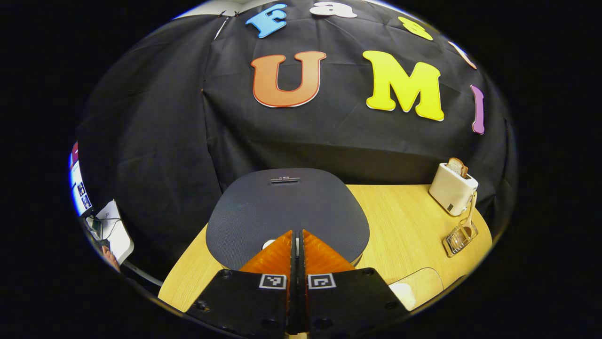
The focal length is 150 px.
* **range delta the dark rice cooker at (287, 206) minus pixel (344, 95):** -258 millimeters.
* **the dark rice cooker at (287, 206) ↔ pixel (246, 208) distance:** 53 millimeters.
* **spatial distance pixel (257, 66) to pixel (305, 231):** 661 millimeters.
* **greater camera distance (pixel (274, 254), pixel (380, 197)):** Pixel (380, 197).
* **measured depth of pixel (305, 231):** 137 millimeters.
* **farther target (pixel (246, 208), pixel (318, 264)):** Pixel (246, 208).
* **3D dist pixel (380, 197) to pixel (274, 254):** 515 millimeters.
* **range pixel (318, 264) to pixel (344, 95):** 530 millimeters.
